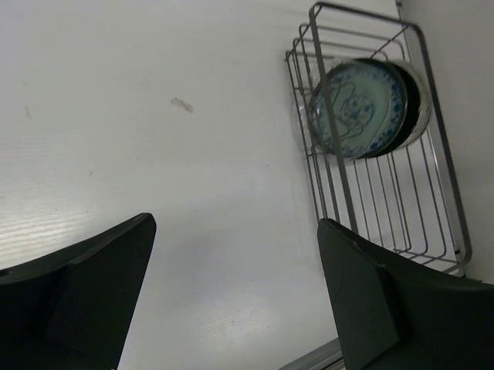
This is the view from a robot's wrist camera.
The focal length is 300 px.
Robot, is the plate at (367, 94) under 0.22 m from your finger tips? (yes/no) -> No
